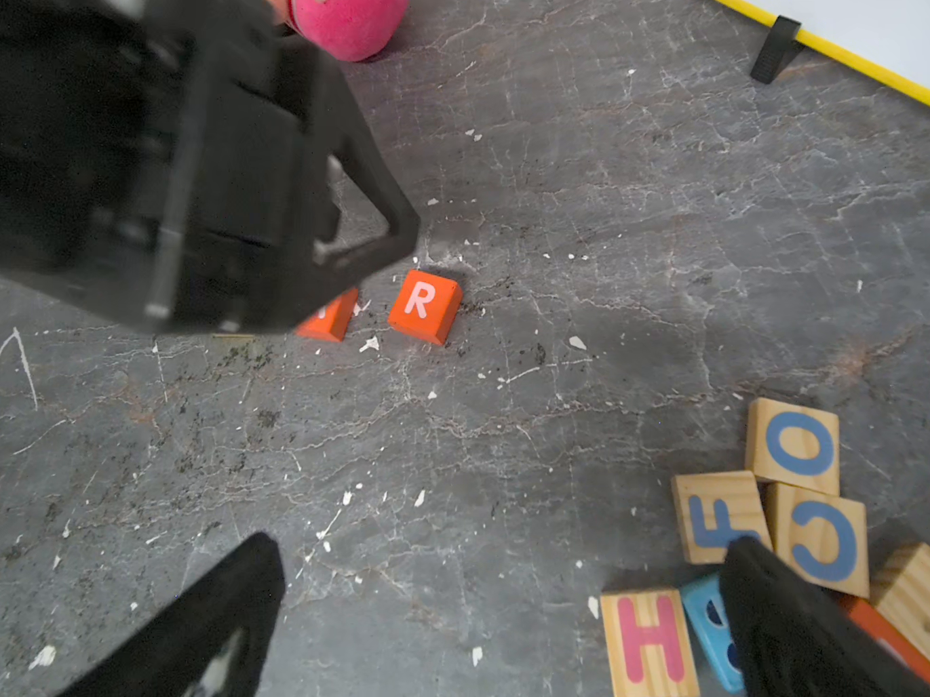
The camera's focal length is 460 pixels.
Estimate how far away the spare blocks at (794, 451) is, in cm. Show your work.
Physical size ≈ 3.0 cm
Edges: (787, 483), (804, 407)
Apparent size = sqrt((804 - 787)^2 + (483 - 407)^2) = 78 px
Distance from the camera = focal length * physical size / apparent size = 460 * 3.0 / 78 = 17.7 cm
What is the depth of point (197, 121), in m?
0.085
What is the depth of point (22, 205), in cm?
8.2
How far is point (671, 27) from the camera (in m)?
0.305
